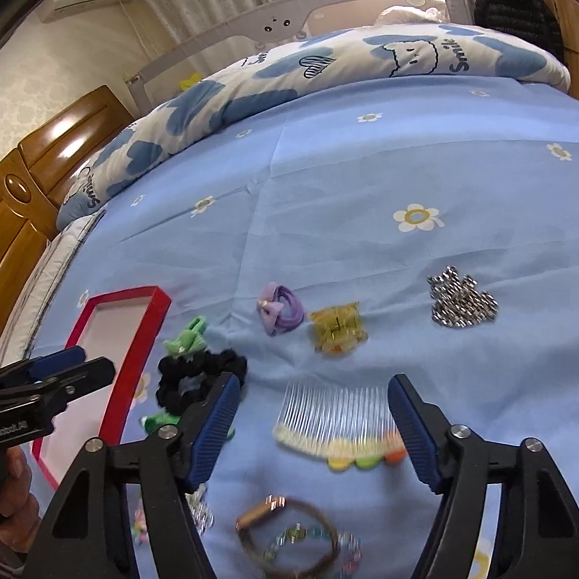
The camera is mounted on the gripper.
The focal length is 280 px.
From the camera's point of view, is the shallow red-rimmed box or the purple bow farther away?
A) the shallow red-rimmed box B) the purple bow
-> A
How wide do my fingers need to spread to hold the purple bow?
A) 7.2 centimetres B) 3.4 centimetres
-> B
